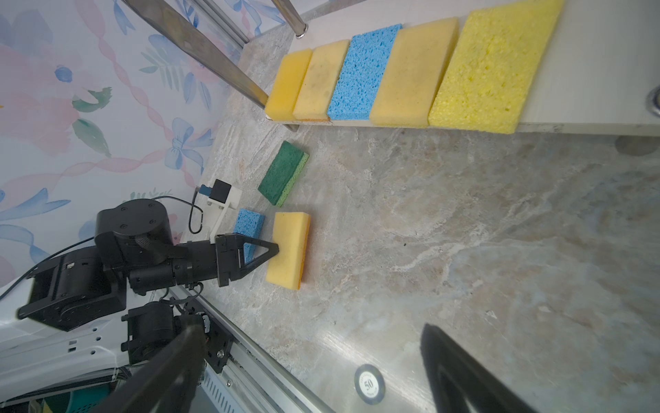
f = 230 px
more distant: the green scourer at pixel (276, 185) or the blue sponge at pixel (367, 55): The green scourer.
